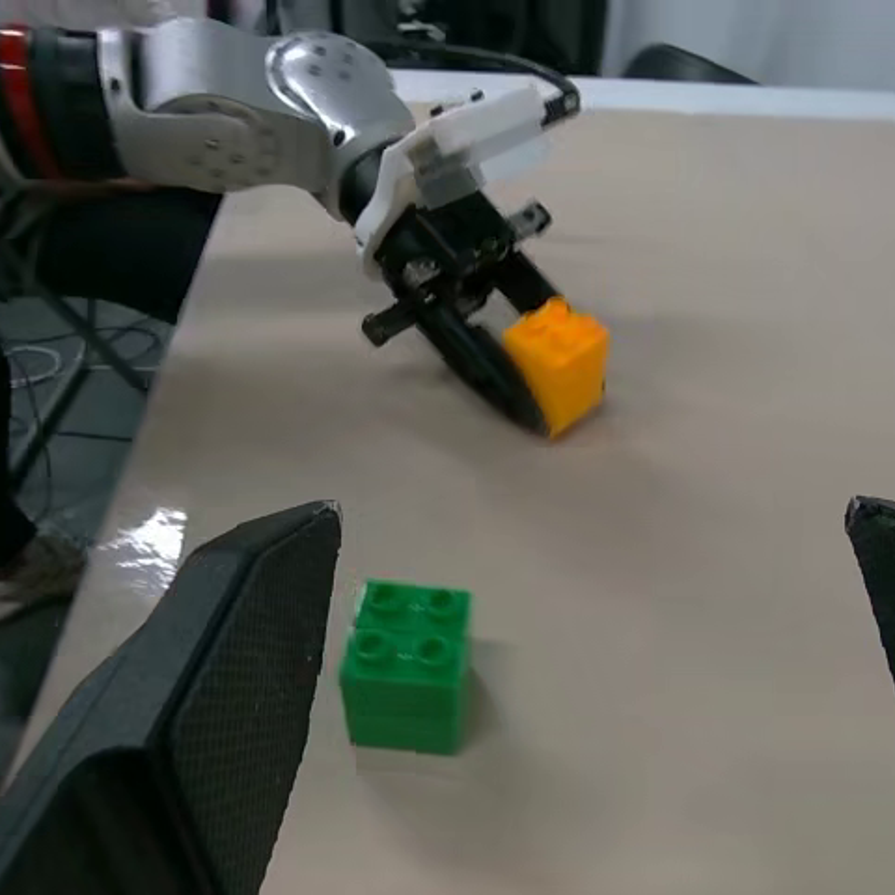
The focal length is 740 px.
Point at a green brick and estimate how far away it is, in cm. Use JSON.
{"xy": [405, 664], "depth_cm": 18.3}
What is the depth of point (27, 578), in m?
1.048
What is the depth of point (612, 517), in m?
0.279
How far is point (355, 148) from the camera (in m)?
0.300
